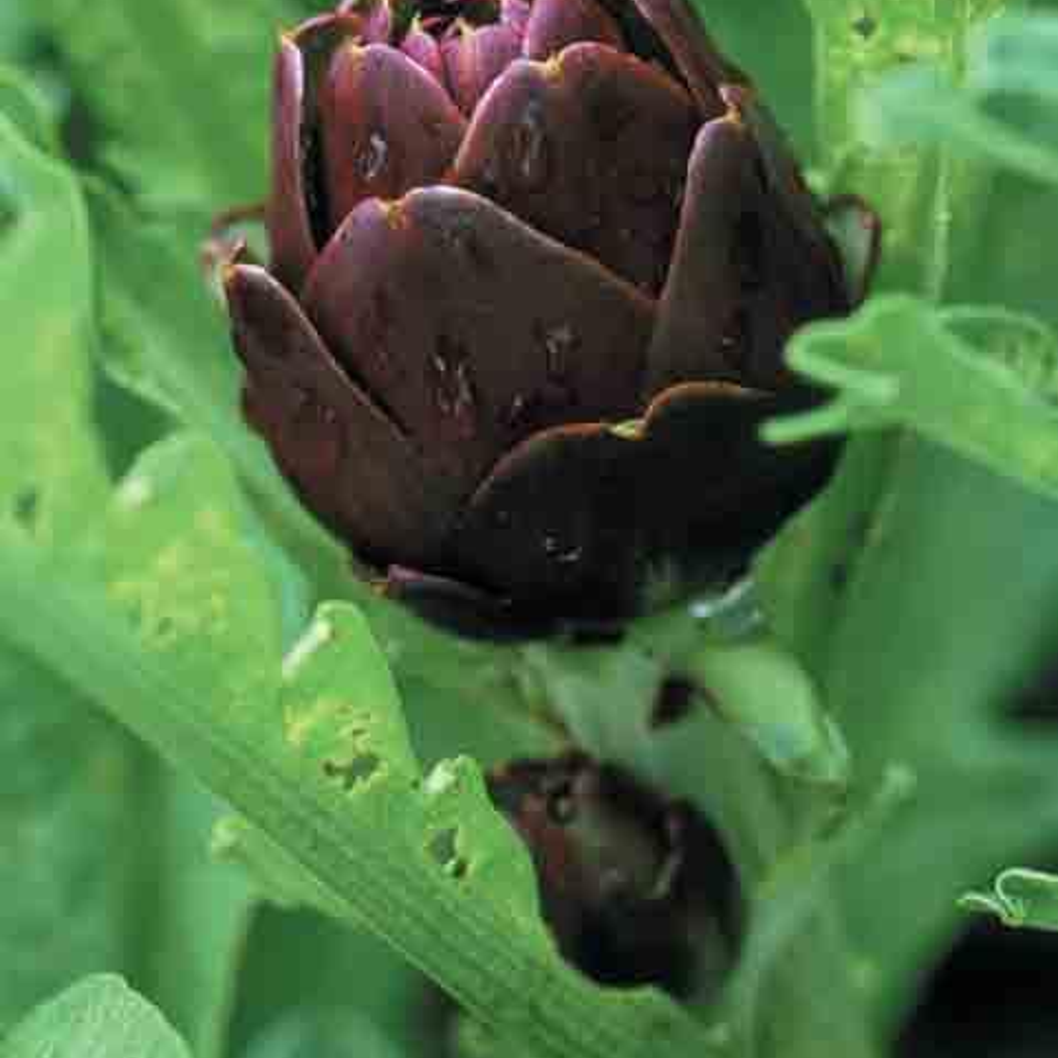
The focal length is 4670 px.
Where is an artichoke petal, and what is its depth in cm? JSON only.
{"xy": [633, 505], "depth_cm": 61.2}
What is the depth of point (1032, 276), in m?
0.873
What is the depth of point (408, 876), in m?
0.617
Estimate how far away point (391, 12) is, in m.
0.608
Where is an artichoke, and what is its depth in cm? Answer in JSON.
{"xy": [530, 285], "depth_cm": 59.2}
